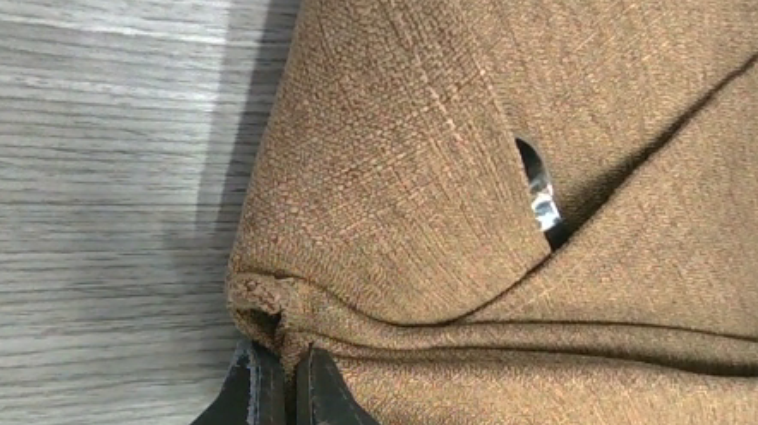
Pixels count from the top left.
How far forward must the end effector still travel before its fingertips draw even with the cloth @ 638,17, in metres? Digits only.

0.078

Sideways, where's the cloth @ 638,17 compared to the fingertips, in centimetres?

right: 9.0

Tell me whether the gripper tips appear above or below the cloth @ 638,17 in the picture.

below

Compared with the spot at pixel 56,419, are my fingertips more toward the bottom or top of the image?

top

